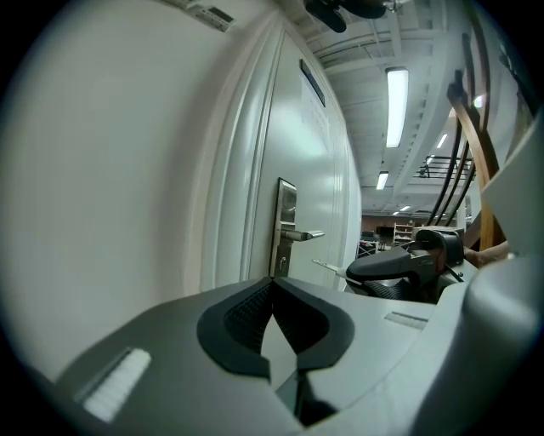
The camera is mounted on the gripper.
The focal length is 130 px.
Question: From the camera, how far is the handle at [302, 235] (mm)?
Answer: 277 mm

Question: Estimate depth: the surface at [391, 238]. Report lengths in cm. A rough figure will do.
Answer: 348 cm

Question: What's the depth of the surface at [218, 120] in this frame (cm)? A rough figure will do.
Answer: 15 cm

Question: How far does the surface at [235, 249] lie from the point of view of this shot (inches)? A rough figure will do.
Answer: 8 in

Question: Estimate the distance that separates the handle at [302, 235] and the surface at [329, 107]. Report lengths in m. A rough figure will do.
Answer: 0.90 m

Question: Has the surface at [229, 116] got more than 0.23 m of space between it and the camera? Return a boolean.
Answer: false

